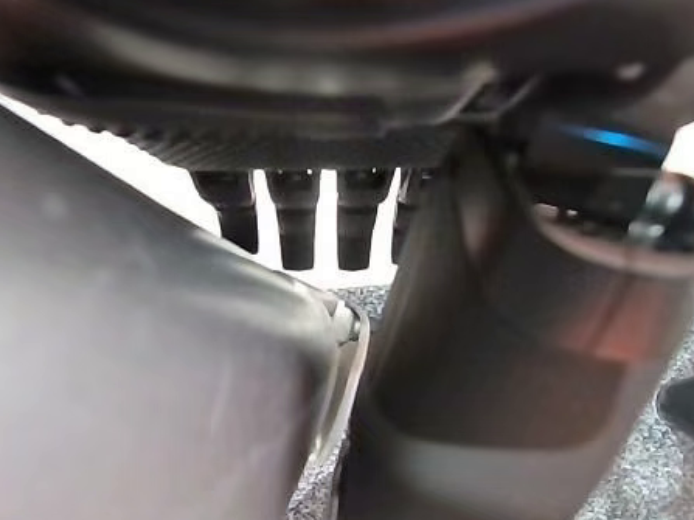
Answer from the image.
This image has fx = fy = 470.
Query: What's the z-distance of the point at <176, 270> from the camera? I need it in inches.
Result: About 3 in from the camera.
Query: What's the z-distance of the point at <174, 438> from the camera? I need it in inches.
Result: About 3 in from the camera.
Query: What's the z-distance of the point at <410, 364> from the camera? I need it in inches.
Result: About 3 in from the camera.
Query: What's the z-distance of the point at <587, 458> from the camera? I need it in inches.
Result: About 3 in from the camera.
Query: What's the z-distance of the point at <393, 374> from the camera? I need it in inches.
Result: About 3 in from the camera.
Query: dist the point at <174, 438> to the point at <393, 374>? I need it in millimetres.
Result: I get 34 mm.
